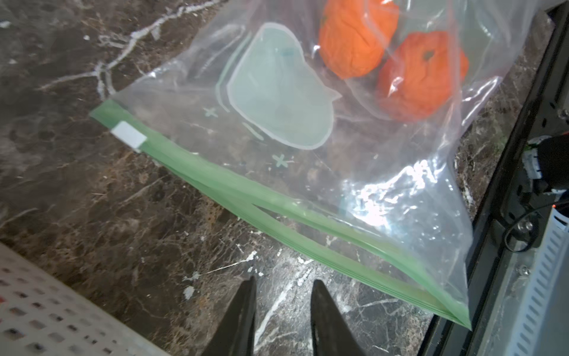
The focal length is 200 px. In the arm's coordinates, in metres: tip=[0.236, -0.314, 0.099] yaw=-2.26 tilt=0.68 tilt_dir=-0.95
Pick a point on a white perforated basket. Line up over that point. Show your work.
White perforated basket: pixel (50, 322)
Spot straight below the gripper: (262, 255)
Offset right in the picture ~ -0.121 m
Offset up in the picture ~ -0.022 m
Picture right, in the arm's axes = (cos(yaw), sin(yaw)) = (cos(-2.26), sin(-2.26)) = (-0.636, -0.772)
Picture up, in the arm's axes = (-sin(yaw), cos(yaw)) = (0.772, -0.636)
Move = offset right * picture right + offset up * picture up = -0.121 * (-0.636, -0.772) + (-0.022) * (0.772, -0.636) = (0.060, 0.107) m
Goal = tip + move = (0.236, -0.314) + (0.060, 0.107) = (0.296, -0.207) m
Distance to move = sqrt(0.060**2 + 0.107**2) = 0.123 m
Lined up before moving (within 0.02 m)? 0.123 >= 0.02, so no
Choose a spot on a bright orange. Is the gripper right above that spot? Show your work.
Bright orange: pixel (352, 46)
Spot straight below the gripper: (262, 255)
Offset right in the picture ~ 0.073 m
Offset up in the picture ~ 0.172 m
Picture right, in the arm's axes = (cos(yaw), sin(yaw)) = (cos(-2.26), sin(-2.26)) = (-0.636, -0.772)
Picture up, in the arm's axes = (-sin(yaw), cos(yaw)) = (0.772, -0.636)
Move = offset right * picture right + offset up * picture up = 0.073 * (-0.636, -0.772) + 0.172 * (0.772, -0.636) = (0.086, -0.166) m
Goal = tip + move = (0.236, -0.314) + (0.086, -0.166) = (0.322, -0.480) m
Distance to move = sqrt(0.086**2 + (-0.166)**2) = 0.187 m
Lined up (within 0.02 m)? 0.187 >= 0.02, so no
